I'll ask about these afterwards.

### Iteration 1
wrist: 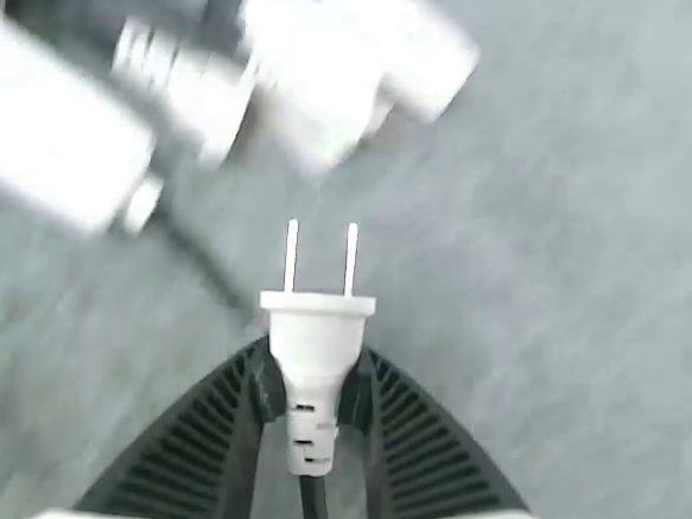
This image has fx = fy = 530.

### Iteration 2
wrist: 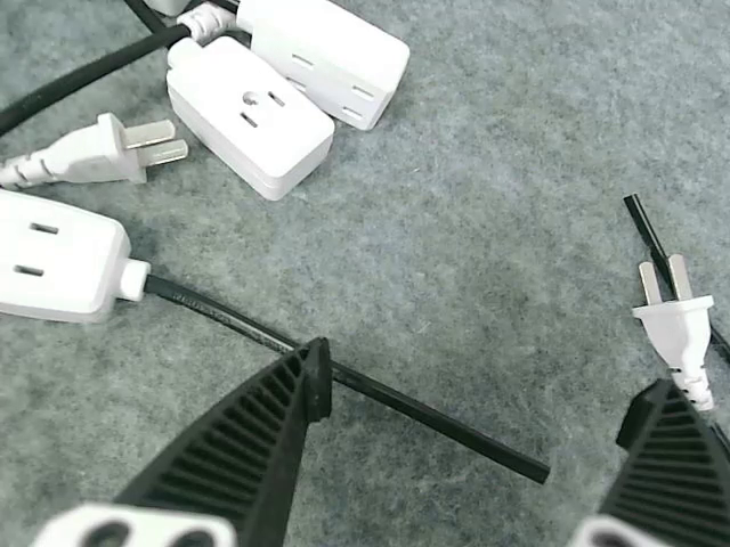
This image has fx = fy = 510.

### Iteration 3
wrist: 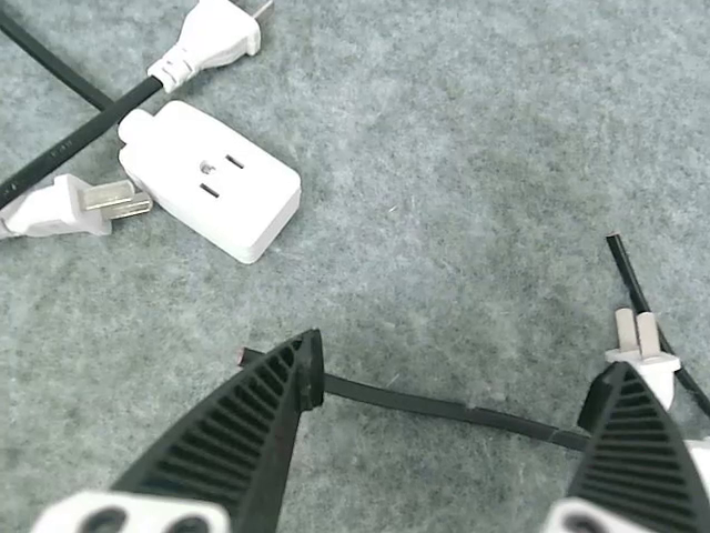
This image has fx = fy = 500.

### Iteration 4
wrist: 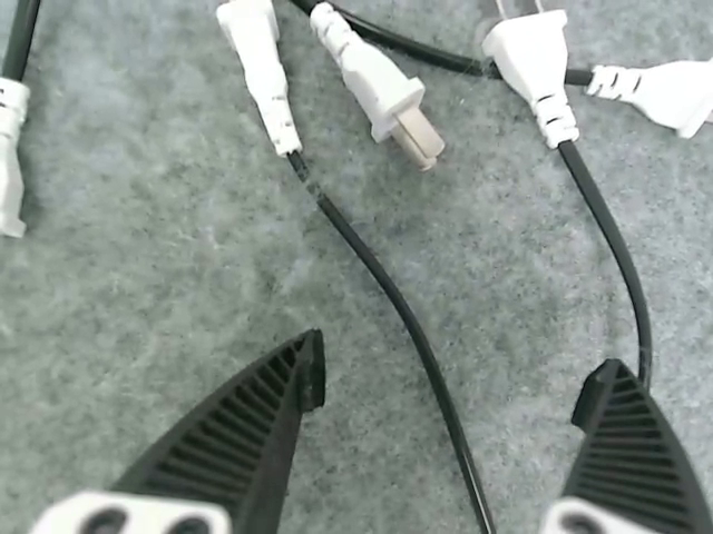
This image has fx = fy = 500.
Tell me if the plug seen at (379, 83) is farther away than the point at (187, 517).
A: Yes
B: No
A

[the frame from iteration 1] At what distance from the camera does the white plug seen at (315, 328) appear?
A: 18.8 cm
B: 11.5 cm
B

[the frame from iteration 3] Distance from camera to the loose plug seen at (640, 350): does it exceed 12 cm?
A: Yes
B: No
A

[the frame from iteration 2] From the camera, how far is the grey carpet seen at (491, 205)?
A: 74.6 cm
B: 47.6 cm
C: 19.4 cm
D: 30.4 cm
C

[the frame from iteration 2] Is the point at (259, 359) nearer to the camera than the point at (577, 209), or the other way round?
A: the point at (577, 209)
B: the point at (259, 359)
B

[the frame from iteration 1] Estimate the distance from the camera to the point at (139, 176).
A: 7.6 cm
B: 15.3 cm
B

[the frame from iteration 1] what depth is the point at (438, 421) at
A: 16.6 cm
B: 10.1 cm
B

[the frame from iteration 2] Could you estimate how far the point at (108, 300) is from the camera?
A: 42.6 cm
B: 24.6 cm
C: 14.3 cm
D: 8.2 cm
C

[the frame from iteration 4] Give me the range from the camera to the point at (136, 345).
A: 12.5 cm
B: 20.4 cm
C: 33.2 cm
A

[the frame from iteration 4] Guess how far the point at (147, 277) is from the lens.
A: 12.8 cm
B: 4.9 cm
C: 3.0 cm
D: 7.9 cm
A

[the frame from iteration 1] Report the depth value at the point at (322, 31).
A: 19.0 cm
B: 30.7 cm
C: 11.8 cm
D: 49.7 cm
A

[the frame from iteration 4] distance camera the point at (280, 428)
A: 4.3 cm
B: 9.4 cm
B

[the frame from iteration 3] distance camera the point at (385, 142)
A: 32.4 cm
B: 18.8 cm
B

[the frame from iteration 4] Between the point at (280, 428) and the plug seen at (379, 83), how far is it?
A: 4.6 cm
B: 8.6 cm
B

